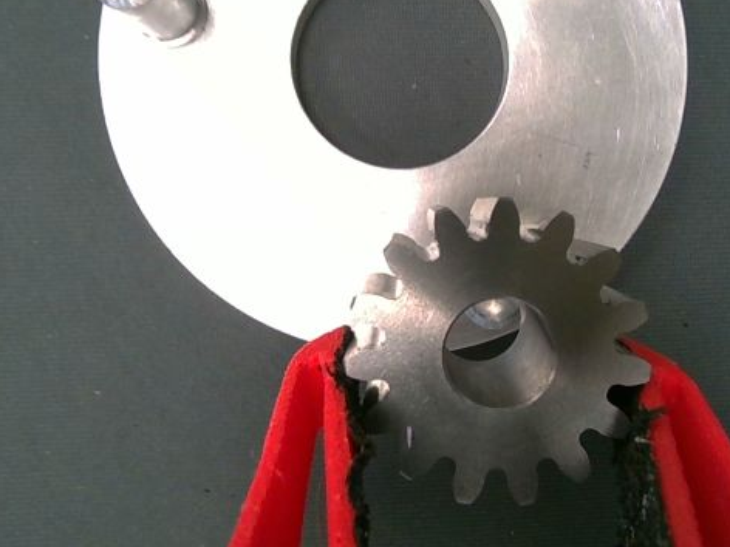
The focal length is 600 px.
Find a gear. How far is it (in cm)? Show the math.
Pixel: (509, 411)
Edge pixels: (432, 214), (557, 464)
Apparent size = sqrt((557 - 432)^2 + (464 - 214)^2) = 280 px
True size ≈ 3.7 cm
Distance from the camera = focal length * true size / apparent size = 600 * 3.7 / 280 = 7.9 cm
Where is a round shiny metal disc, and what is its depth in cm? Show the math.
Pixel: (271, 215)
Edge pixels: (102, 85), (684, 85)
Apparent size = 684 - 102 = 582 px
True size ≈ 13.0 cm
Distance from the camera = focal length * true size / apparent size = 600 * 13.0 / 582 = 13.4 cm
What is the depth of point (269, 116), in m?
0.133
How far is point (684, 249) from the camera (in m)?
0.146
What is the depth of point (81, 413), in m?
0.136
